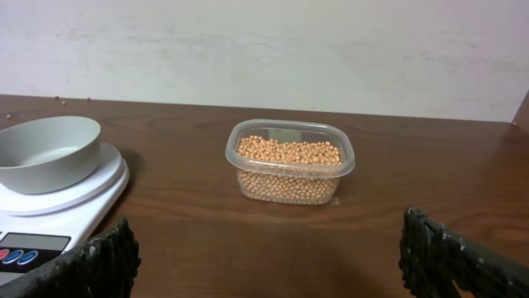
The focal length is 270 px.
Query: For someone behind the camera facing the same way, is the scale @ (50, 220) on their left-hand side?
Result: Yes.
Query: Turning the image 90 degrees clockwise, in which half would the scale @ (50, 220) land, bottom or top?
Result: Top.
